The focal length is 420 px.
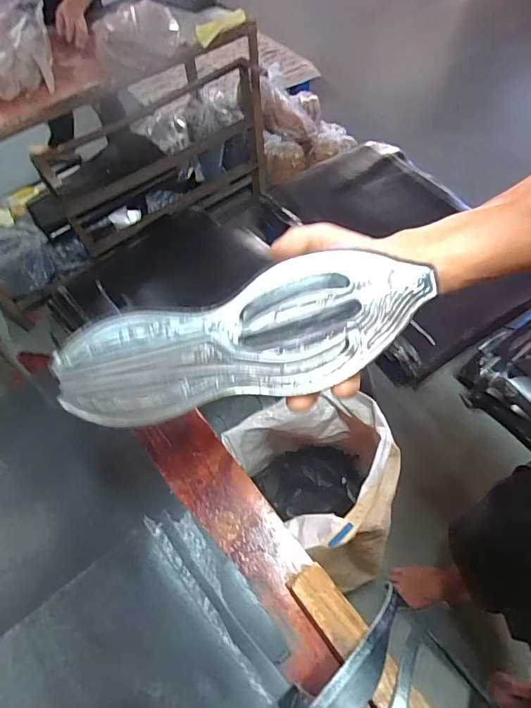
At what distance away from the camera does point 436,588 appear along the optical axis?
1070 mm

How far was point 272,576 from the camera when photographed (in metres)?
0.40

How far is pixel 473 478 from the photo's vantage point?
1.21 metres

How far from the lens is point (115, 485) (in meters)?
0.44

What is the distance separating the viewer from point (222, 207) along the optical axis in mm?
1918

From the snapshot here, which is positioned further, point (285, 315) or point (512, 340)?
point (512, 340)

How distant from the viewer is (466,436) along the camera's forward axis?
1314mm

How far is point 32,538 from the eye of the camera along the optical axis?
1.383 feet

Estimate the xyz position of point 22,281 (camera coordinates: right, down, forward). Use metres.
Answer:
(-0.918, -0.276, 1.607)

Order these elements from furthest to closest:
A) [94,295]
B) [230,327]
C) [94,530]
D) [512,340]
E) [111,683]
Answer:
1. [94,295]
2. [512,340]
3. [94,530]
4. [111,683]
5. [230,327]

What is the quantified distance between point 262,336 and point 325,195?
1.45 meters

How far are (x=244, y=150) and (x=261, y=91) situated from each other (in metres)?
0.31

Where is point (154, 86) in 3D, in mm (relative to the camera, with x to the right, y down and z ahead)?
(-636, -1533, 2437)

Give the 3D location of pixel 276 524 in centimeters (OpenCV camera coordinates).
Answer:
(1.1, 17.2, 42.7)

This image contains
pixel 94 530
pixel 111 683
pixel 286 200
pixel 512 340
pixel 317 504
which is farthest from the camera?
pixel 286 200

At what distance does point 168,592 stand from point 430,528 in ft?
3.30

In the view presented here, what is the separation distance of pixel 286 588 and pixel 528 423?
1.16 meters

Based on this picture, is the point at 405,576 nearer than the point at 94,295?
Yes

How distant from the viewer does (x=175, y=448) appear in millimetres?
466

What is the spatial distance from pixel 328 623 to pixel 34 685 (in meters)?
0.25

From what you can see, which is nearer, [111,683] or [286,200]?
[111,683]

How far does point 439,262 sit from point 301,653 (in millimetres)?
355

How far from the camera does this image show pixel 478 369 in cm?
128.9
